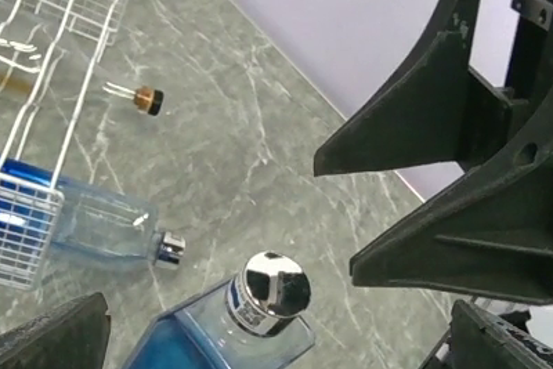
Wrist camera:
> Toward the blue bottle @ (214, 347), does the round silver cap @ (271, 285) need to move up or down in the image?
down
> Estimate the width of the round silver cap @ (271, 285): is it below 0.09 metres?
Yes
